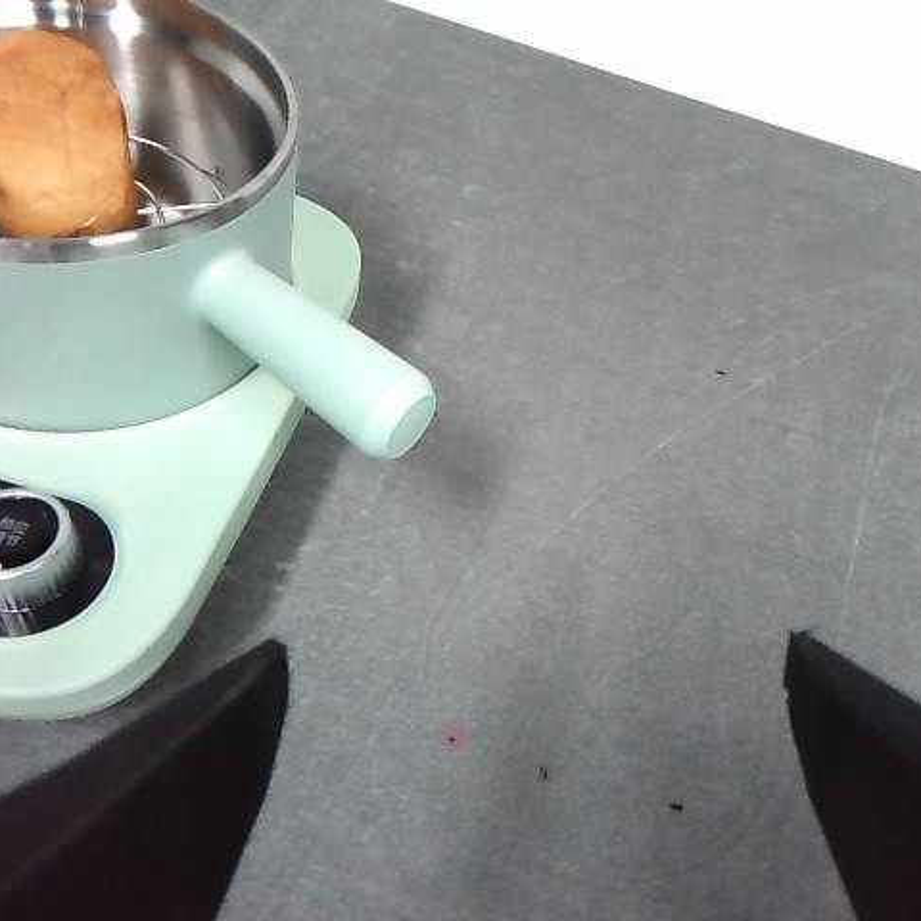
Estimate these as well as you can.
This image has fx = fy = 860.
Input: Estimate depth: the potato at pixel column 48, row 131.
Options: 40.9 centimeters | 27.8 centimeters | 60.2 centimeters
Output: 27.8 centimeters
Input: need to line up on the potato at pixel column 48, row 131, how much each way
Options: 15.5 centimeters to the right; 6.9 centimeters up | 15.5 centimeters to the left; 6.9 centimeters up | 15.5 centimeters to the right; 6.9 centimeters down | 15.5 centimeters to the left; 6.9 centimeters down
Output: 15.5 centimeters to the left; 6.9 centimeters up
